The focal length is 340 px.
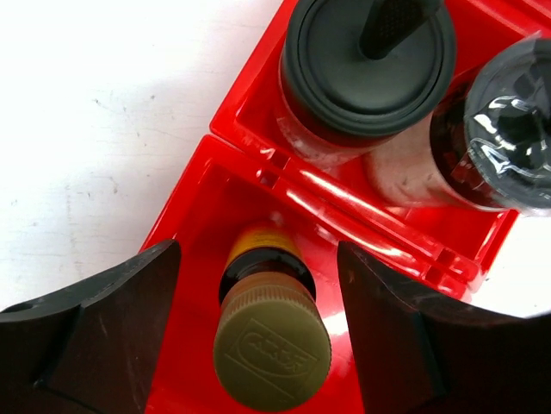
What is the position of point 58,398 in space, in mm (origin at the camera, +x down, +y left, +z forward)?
(40, 45, 71)

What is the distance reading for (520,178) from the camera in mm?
119

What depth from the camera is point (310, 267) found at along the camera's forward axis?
23.0 centimetres

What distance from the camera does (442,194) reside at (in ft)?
0.49

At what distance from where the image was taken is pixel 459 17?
16.2 cm

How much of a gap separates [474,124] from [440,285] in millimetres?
75

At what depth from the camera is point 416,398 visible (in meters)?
0.07

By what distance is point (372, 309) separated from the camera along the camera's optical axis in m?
0.10

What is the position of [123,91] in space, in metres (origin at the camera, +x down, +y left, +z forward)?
(-0.079, 0.098, 0.226)

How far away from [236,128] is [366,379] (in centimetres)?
11.0

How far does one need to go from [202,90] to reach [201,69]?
0.046 feet

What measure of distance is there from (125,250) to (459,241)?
21.8cm

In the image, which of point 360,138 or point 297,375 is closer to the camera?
point 297,375

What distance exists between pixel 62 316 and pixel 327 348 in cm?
6.3

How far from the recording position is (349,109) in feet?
0.40

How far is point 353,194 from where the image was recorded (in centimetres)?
15.4

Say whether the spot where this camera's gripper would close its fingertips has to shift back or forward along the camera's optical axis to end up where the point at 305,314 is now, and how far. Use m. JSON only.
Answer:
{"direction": "back", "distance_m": 0.061}

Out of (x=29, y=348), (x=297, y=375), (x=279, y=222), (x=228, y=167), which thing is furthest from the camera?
(x=279, y=222)

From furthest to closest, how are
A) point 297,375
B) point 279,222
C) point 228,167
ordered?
point 279,222 → point 228,167 → point 297,375

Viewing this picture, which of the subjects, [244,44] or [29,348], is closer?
[29,348]

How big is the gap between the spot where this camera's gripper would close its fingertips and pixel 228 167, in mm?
38

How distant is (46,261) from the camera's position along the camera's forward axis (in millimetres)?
228

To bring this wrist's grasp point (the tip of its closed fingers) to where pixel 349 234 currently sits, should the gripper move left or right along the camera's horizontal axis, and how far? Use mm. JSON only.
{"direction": "right", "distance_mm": 42}

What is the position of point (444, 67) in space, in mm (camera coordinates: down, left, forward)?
(-51, -63, 120)

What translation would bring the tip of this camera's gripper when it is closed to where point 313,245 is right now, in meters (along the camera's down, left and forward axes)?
(0.007, -0.036, 0.079)

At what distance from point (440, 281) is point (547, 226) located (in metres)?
0.15

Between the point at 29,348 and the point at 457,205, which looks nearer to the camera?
the point at 29,348
